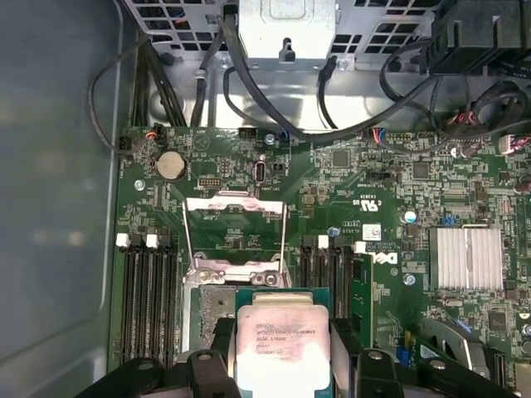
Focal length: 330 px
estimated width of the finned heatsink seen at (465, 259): 46 millimetres
